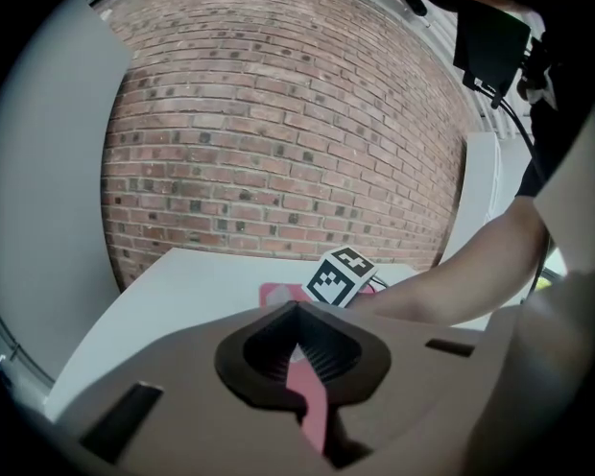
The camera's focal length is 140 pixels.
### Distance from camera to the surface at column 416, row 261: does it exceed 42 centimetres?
yep

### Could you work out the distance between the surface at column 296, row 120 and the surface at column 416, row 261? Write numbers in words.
one hundred twenty centimetres

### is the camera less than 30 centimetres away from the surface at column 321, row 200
nope

